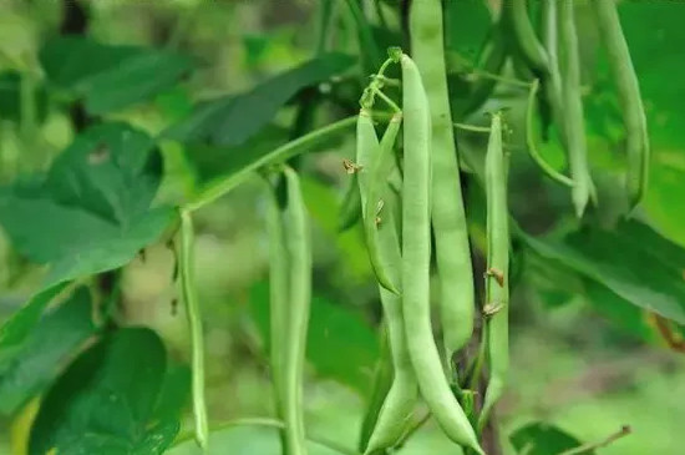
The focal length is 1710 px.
Q1. Give me the range from the camera to the green bean pod seen at (496, 271).
A1. 623 millimetres.

Q2. Does the green leaf seen at (253, 105) appear closer to the camera than the spot at (420, 3) in this picture? True or false?
A2. False.

Q3. depth of the plant stem seen at (267, 161)
A3. 680 millimetres.

Q4. Any idea how far the green bean pod seen at (496, 271) is from the green leaf seen at (253, 105)?
A4. 184 millimetres.

Q5. Quick check: how far is the plant stem seen at (267, 161) from the spot at (193, 129)?
A5. 114 millimetres.

Q6. Could you estimate how far the spot at (293, 347) is from the camera?
A6. 677 millimetres.

